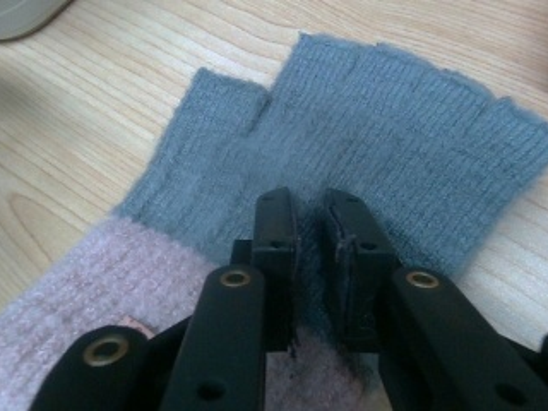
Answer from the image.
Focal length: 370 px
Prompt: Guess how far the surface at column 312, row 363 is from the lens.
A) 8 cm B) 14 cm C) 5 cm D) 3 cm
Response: A) 8 cm

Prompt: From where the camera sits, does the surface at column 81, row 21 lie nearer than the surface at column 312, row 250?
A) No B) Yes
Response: A) No

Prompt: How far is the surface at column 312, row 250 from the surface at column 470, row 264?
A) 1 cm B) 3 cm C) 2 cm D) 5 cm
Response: D) 5 cm

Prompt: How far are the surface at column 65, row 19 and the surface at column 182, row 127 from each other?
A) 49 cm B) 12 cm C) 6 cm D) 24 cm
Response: B) 12 cm

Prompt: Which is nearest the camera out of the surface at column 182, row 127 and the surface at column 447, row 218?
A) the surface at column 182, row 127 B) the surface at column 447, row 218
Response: B) the surface at column 447, row 218

